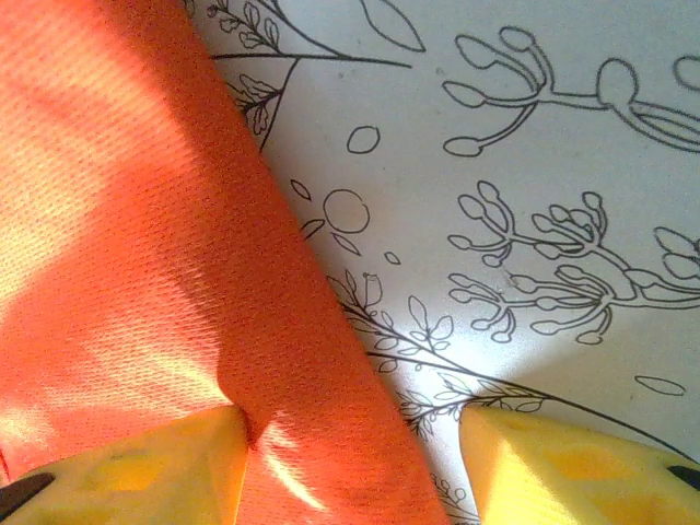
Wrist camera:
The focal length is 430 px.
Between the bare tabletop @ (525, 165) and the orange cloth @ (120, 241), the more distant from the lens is the orange cloth.
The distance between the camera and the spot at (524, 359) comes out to 3.0 inches.
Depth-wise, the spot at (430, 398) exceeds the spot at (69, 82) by 0.8 inches.
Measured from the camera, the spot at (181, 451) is 2.8 inches away.
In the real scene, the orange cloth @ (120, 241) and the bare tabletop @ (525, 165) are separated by 3.0 inches, point to point.
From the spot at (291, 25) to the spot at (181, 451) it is 2.8 inches.
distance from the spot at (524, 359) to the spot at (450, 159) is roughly 1.5 inches
